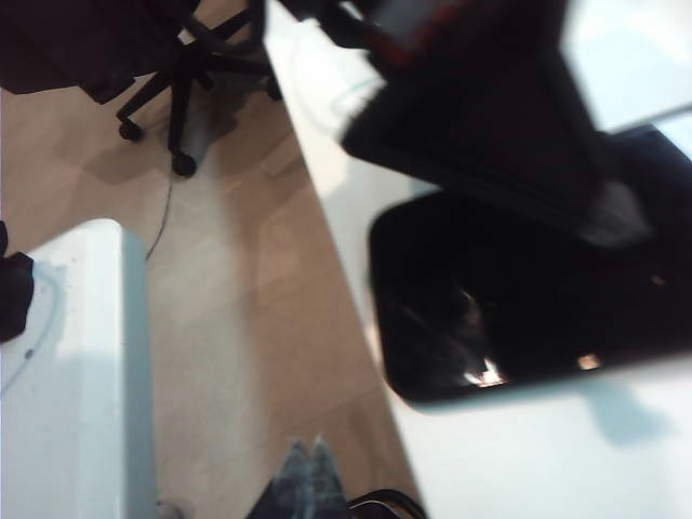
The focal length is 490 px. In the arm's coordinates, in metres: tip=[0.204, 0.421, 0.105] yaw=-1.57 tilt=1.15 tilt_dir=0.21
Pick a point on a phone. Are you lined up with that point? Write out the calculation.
Phone: at (520, 314)
Spot straight below the gripper: (420, 494)
Gap right in the image ~ 0.039 m
Gap up in the image ~ 0.053 m
Image right, in the arm's axes = (cos(yaw), sin(yaw)) = (cos(-1.57), sin(-1.57)) = (0.001, -1.000)
Image up, in the arm's axes = (-sin(yaw), cos(yaw)) = (1.000, 0.001)
Move = gap right * image right + gap up * image up = 0.039 * (0.001, -1.000) + 0.053 * (1.000, 0.001) = (0.053, -0.039) m
Goal = tip + move = (0.204, 0.421) + (0.053, -0.039) = (0.257, 0.382) m
Distance to move = sqrt(0.053**2 + (-0.039)**2) = 0.066 m
Lined up (within 0.02 m)? 0.066 >= 0.02, so no
